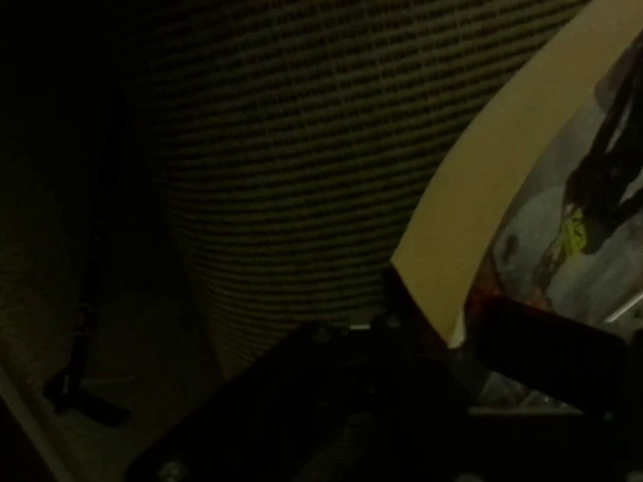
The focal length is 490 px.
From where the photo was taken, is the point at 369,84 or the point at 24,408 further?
the point at 24,408

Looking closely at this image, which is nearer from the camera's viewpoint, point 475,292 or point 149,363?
point 475,292

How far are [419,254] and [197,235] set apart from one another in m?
0.119

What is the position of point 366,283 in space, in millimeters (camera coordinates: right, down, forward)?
(18, 17, 198)

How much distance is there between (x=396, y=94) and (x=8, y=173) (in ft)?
2.485

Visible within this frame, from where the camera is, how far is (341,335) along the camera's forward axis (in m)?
0.128

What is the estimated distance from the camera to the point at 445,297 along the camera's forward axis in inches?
5.36

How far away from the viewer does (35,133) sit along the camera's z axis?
73.7 cm

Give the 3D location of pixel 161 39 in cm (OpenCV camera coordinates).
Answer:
(-5.7, -7.2, 18.1)

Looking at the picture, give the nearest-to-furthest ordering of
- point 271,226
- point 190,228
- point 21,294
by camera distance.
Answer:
1. point 271,226
2. point 190,228
3. point 21,294

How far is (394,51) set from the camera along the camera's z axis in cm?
15.8

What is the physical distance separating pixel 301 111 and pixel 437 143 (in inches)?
1.92

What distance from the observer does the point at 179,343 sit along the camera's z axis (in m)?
0.987

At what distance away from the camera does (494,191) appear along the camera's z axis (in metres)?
0.139

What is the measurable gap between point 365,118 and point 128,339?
886 mm

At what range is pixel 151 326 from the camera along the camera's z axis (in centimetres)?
94.6

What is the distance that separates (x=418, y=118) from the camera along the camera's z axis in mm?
166
